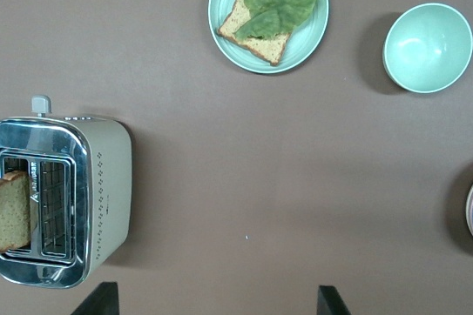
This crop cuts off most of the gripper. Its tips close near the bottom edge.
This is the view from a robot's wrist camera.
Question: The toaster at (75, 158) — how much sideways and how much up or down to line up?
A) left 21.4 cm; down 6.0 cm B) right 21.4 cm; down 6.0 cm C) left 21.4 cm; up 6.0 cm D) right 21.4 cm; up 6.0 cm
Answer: C

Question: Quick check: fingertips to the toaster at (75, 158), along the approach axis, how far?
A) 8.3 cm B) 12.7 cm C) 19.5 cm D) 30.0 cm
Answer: D

